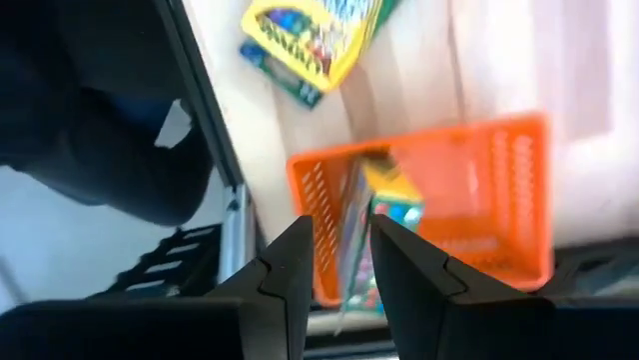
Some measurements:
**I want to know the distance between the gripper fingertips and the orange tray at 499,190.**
About 18 centimeters from the orange tray at 499,190.

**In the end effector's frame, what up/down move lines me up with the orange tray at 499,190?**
You'd move 4 centimeters down.

